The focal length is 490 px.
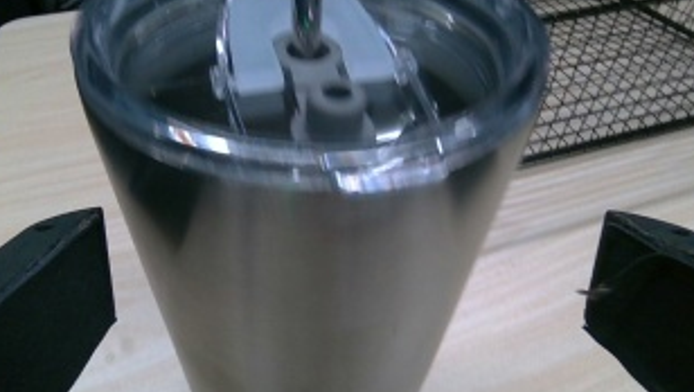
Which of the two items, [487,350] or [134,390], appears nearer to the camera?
[134,390]

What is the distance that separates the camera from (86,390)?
7.95 inches

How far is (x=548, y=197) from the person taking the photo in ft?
1.003

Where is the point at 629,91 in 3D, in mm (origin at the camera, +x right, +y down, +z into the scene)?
(213, -79, 390)

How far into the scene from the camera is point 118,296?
23.5 centimetres

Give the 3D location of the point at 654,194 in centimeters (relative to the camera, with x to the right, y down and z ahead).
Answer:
(18.6, -0.1, 31.3)

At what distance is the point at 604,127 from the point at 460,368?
0.727 ft

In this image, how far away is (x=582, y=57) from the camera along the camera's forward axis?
424mm

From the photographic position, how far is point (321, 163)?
7.6 cm

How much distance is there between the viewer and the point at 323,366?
0.367ft

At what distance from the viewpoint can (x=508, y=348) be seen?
233 mm

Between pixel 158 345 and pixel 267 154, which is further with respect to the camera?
pixel 158 345

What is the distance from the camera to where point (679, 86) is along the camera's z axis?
0.398 m

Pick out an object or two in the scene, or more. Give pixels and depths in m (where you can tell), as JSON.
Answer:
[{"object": "basket", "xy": [638, 55], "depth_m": 0.430}, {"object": "tumbler", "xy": [300, 269]}]

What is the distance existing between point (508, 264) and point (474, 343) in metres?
0.054

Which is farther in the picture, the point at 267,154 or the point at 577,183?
the point at 577,183

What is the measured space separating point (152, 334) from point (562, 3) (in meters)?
0.482

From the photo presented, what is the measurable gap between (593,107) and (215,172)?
0.364 meters
